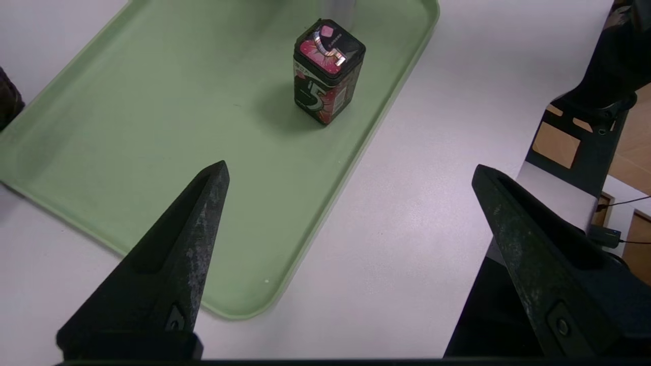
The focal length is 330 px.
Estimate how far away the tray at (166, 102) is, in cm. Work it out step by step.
Physical size ≈ 27.0 cm
Edge pixels: (104, 29), (349, 170)
Size in the image = sqrt((349 - 104)^2 + (170 - 29)^2) = 283 px
Depth = focal length * physical size / size in the image = 330 * 27.0 / 283 = 31.5 cm
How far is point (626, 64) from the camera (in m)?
0.378
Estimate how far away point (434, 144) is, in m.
0.315
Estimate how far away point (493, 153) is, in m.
0.317
